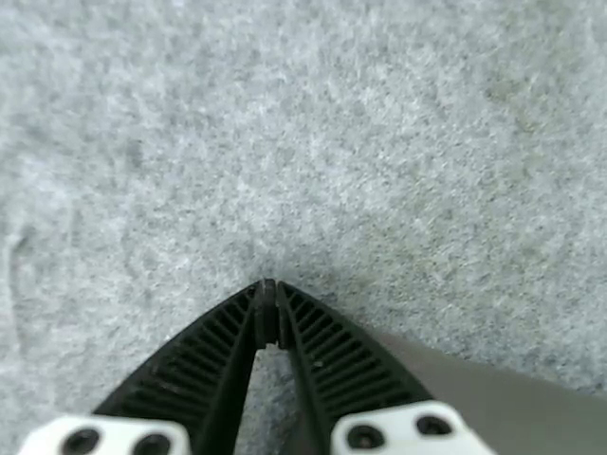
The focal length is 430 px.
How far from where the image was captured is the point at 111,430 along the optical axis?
71 mm

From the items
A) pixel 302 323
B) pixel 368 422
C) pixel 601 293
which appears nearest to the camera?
pixel 368 422

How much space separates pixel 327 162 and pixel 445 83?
0.118ft

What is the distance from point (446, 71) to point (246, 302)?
0.08 metres

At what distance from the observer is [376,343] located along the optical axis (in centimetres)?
9.5

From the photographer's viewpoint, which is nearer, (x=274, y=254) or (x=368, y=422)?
(x=368, y=422)

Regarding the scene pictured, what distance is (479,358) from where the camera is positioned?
0.14 m

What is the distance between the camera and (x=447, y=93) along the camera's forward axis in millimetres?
111

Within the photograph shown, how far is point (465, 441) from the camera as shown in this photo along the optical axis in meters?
0.07

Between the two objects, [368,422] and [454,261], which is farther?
[454,261]

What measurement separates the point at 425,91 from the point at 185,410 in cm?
9.2

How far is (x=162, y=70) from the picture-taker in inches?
3.93

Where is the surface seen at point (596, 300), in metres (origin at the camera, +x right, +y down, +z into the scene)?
(0.097, 0.025, 0.137)

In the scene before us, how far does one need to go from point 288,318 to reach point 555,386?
10.0 centimetres

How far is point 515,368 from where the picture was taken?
5.52 inches

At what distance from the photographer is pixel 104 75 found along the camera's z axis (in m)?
0.10

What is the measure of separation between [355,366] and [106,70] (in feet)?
0.28

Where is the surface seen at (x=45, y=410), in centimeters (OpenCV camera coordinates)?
(-7.0, 5.4, 12.3)

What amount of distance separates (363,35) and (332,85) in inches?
0.54

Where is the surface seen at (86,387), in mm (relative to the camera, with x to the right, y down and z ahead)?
(-58, 47, 122)

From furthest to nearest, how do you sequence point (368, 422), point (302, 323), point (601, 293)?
point (601, 293) → point (302, 323) → point (368, 422)

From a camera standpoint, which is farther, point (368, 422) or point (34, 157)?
point (34, 157)

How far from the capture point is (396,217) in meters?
0.12
